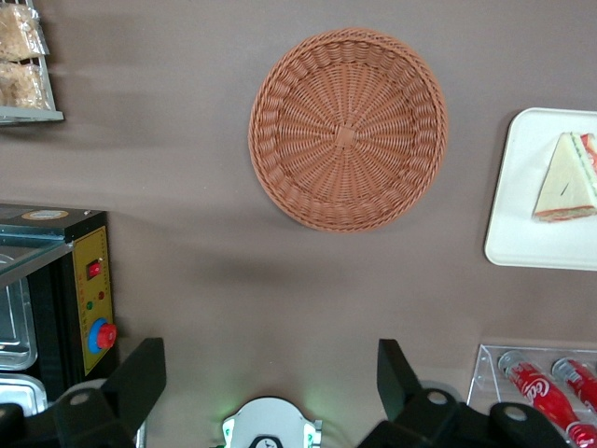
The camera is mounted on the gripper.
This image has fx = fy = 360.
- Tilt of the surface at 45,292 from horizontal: 15°
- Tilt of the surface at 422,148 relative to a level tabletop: 59°
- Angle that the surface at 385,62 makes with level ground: 62°
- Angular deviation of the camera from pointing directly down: 15°
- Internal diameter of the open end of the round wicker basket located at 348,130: 0.27 m
